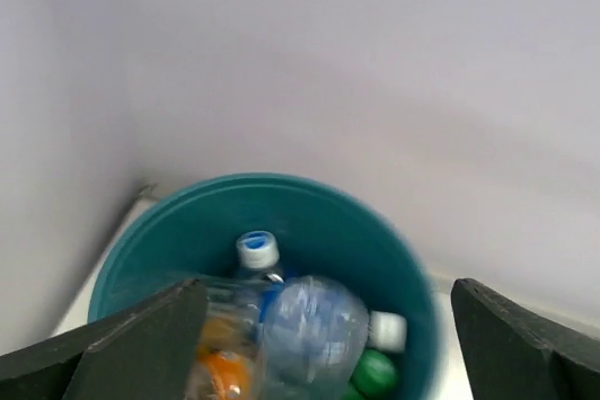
Please say distance from gripper finger tip until the small orange bottle at pixel [217, 384].
=> 0.247 metres
Please say distance from gripper finger tip until the round bucket-like bin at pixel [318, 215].
=> 0.252 metres
Please say distance from gripper finger tip until the green bottle at pixel [363, 384].
=> 0.237 metres
Please say distance from gripper finger tip until the blue-capped bottle at pixel [256, 252].
=> 0.274 metres
